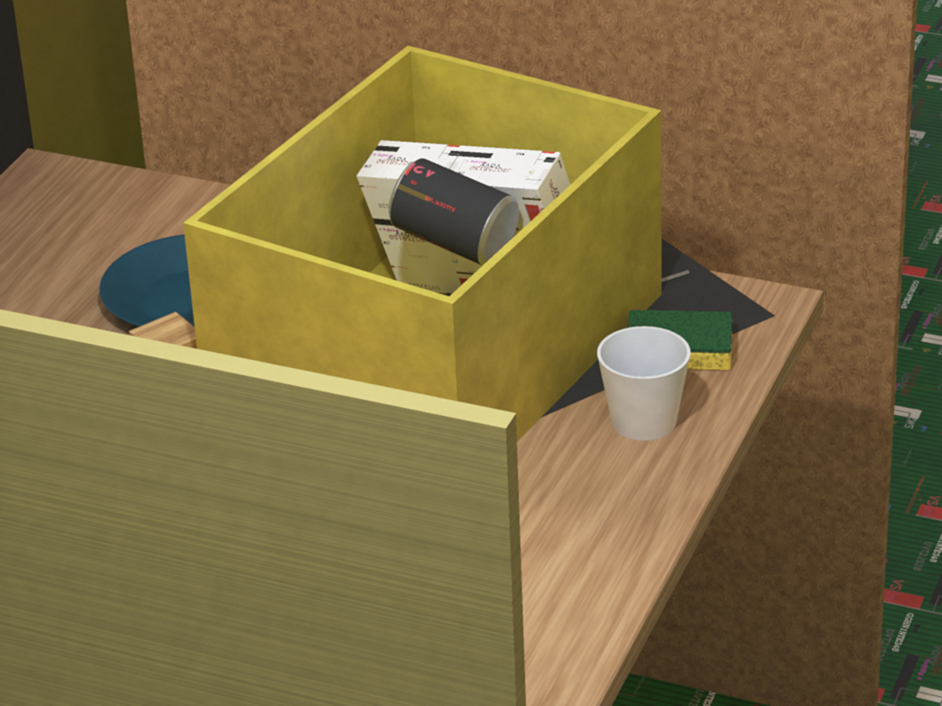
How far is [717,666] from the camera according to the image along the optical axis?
3.714 meters

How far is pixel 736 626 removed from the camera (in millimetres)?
3664

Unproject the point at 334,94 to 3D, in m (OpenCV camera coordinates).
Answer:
(-0.165, -0.312, 3.448)

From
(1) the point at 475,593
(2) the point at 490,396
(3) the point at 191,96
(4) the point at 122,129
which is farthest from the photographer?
(4) the point at 122,129

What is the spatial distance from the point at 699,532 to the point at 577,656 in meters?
0.228

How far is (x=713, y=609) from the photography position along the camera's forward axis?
144.24 inches

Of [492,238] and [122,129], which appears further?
[122,129]

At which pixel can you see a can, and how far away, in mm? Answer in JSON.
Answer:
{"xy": [453, 211], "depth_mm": 2766}

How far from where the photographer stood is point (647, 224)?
290.4 centimetres

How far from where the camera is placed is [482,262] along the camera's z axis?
9.120 feet

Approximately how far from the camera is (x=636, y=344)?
2.791 m

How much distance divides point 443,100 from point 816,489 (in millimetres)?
800

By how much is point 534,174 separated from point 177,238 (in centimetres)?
45.9

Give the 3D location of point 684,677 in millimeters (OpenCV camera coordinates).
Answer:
(279, 425, 3747)

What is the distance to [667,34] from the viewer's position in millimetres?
3225

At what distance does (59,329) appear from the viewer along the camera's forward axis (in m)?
2.177

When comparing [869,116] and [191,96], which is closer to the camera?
[869,116]

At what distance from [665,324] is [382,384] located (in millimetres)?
351
